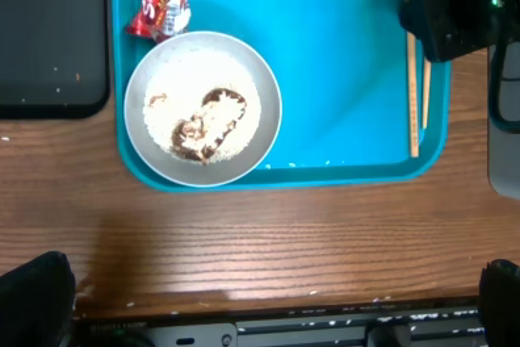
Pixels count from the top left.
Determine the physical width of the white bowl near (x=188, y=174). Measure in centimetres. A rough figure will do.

approx. 12 centimetres

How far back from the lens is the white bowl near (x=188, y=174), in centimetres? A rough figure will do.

approx. 35 centimetres

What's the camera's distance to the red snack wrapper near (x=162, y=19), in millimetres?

approx. 337 millimetres

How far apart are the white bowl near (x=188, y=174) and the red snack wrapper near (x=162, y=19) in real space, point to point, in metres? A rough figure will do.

approx. 0.13 metres

